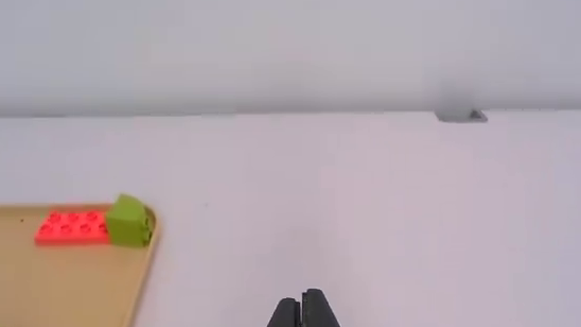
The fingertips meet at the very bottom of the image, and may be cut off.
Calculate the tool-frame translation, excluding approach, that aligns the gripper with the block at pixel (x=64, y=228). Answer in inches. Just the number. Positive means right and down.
-7.9, 5.2
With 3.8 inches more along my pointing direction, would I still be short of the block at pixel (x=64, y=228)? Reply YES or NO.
YES.
